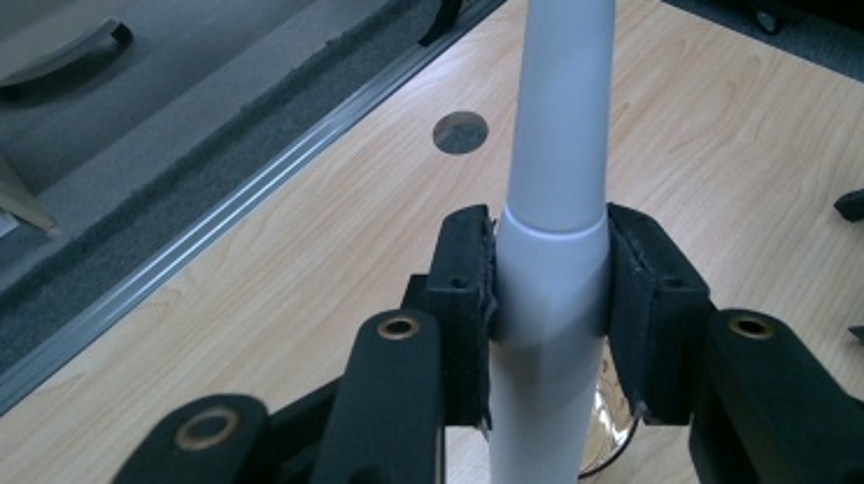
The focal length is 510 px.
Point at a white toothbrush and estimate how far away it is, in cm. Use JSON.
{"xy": [560, 161], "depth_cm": 8.3}
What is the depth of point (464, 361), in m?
0.078
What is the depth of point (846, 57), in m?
1.219
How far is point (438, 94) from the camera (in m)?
0.469
